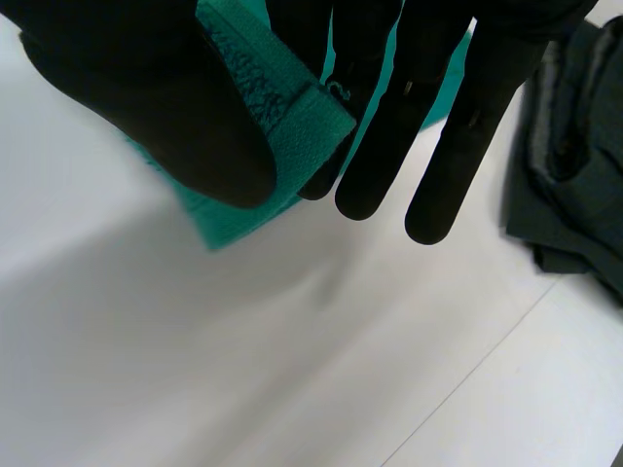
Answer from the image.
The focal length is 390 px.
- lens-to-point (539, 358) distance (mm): 253
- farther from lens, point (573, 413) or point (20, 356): point (573, 413)
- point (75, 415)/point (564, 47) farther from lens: point (564, 47)
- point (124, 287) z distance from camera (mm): 193
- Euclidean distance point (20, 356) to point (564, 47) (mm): 453
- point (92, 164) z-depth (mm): 205
